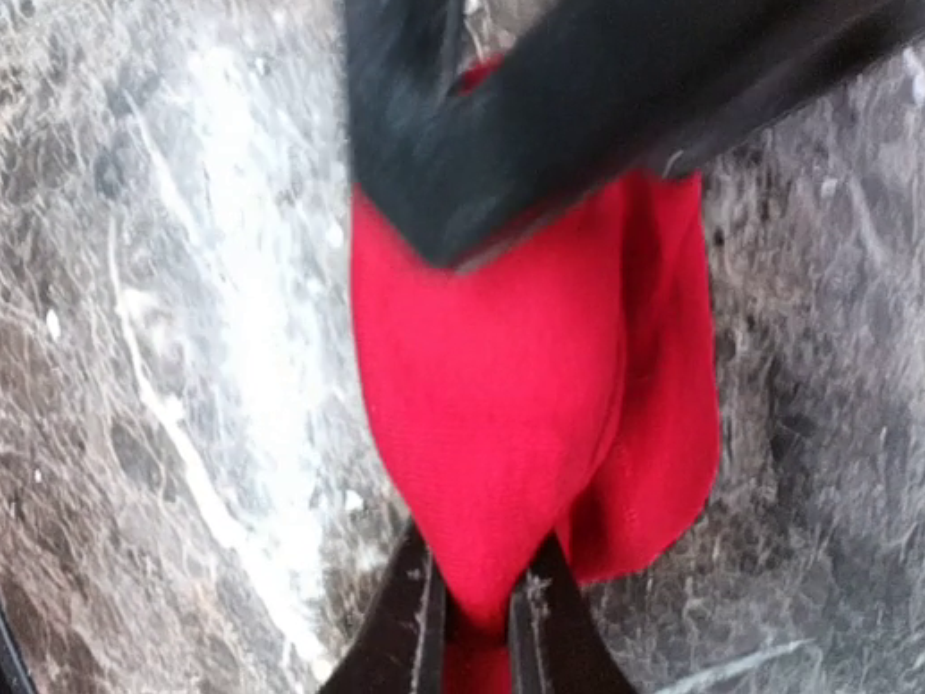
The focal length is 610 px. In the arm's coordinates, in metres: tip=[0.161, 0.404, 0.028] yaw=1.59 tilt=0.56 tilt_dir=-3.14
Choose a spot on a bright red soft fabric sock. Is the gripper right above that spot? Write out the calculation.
Bright red soft fabric sock: at (541, 401)
Going straight down, the gripper lands at: (466, 488)
Offset right in the image ≈ 0.007 m
Offset up in the image ≈ 0.016 m
Image right, in the arm's axes = (cos(yaw), sin(yaw)) = (cos(1.59), sin(1.59)) = (-0.019, 1.000)
Image up, in the arm's axes = (-sin(yaw), cos(yaw)) = (-1.000, -0.019)
Move = offset right * image right + offset up * image up = 0.007 * (-0.019, 1.000) + 0.016 * (-1.000, -0.019) = (-0.016, 0.007) m
New position = tip + move = (0.161, 0.404) + (-0.016, 0.007) = (0.145, 0.411) m
Distance to move = sqrt((-0.016)^2 + 0.007^2) = 0.017 m
Lined up (within 0.02 m)? 0.017 < 0.02, so yes
